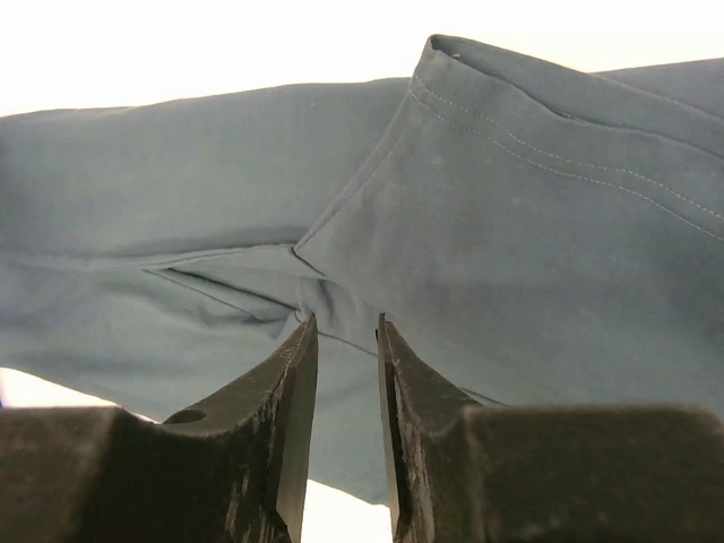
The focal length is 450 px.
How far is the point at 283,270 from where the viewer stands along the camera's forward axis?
0.243 meters

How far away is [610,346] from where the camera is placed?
18.6 centimetres

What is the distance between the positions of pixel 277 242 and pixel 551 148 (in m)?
0.142

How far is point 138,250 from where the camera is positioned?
0.965ft

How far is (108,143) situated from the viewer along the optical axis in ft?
0.914

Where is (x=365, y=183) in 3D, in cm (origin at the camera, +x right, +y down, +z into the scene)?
(0.0, -4.2, 21.0)

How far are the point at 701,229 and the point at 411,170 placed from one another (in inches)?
4.44

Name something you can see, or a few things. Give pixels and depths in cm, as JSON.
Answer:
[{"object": "shirt", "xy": [509, 226], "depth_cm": 18.7}]

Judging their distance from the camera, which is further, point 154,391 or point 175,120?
point 154,391

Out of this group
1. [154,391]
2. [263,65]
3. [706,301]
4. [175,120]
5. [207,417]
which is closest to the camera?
[207,417]

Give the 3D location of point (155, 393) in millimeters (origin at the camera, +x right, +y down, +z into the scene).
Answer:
(-158, 90, 332)

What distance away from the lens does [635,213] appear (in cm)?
16.6

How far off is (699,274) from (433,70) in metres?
0.129

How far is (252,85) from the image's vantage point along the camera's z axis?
226 mm

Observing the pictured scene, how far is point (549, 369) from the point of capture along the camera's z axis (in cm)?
20.1

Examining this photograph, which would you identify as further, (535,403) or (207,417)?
(535,403)

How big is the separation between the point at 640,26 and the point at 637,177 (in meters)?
0.051

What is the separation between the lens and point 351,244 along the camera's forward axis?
8.73 inches
